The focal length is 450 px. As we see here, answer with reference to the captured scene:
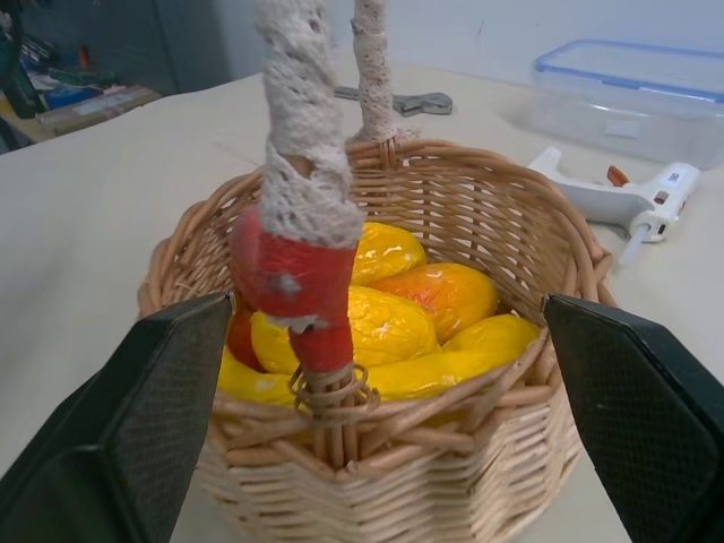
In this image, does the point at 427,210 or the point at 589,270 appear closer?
the point at 589,270

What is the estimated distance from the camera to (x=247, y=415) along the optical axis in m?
0.119

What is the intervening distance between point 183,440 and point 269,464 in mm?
54

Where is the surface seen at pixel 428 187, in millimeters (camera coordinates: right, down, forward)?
(43, -49, 265)

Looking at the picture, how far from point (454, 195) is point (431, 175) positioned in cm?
1.8

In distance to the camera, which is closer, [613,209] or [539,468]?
[539,468]

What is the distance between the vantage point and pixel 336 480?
0.114 meters

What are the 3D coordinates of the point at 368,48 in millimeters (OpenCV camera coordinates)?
(7, -111, 222)

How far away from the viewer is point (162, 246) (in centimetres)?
19.0

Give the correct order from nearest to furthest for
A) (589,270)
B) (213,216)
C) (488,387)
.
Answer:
(488,387) → (589,270) → (213,216)

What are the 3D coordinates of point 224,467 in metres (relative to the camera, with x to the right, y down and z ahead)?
(-0.038, 0.057, 0.129)

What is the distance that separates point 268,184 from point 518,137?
473 mm

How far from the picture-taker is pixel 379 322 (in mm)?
197

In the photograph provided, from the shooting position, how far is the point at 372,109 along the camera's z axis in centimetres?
24.5

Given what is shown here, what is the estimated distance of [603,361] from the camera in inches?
3.04

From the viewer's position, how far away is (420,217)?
0.276 m

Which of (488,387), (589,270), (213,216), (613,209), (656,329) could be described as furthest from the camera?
(613,209)

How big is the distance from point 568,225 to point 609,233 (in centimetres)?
18.3

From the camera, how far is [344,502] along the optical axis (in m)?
0.124

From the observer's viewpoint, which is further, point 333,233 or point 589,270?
point 589,270

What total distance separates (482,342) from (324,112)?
0.494 ft

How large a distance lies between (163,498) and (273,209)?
49 millimetres

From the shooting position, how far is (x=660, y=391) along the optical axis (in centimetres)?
6.3
